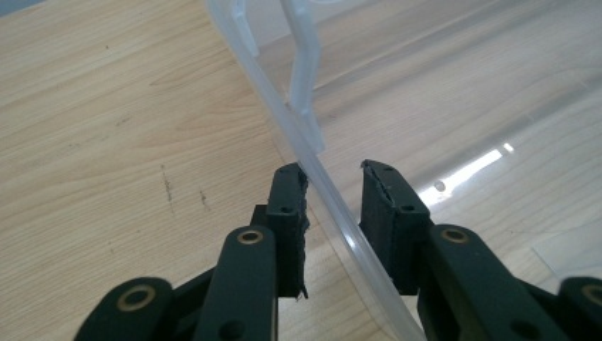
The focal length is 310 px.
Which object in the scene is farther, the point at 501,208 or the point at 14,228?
the point at 14,228

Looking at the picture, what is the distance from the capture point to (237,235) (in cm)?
7.3

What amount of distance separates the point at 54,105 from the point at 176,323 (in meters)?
0.276

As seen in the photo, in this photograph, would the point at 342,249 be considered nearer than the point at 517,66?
Yes

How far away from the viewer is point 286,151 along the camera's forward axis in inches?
8.21

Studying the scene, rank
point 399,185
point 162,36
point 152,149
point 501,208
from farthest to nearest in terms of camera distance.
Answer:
point 162,36, point 152,149, point 501,208, point 399,185

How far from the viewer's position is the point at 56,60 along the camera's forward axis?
0.911 ft

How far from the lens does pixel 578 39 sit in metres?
0.223

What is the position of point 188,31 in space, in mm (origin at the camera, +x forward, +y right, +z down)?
(276, -102, -124)

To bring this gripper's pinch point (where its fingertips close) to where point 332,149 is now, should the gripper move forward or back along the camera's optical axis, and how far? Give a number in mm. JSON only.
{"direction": "forward", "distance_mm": 91}

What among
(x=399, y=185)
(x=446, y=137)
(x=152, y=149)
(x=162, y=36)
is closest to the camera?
(x=399, y=185)

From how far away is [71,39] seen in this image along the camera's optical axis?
288 millimetres

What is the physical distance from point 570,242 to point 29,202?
0.337 meters

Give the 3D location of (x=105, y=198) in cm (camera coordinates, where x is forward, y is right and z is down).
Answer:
(20.8, -13.3, 1.9)

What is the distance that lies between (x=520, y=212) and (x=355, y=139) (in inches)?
4.07

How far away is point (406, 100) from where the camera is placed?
0.216 m

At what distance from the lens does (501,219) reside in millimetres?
172

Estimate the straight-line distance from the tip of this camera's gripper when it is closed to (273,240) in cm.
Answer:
4.7

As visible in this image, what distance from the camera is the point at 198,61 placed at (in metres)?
0.257

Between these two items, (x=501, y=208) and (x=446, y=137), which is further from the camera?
(x=446, y=137)

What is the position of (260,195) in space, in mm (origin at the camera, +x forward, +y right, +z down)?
(197, -26, 16)

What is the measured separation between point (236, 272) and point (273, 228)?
1.9 cm

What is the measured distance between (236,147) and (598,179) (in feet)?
0.722

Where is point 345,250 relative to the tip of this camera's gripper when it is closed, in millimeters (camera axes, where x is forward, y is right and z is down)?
(61, 16, 39)

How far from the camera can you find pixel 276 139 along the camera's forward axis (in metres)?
0.214

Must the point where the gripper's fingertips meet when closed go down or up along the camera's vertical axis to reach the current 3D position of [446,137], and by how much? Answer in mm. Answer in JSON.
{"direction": "up", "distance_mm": 29}

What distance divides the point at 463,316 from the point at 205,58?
260 mm
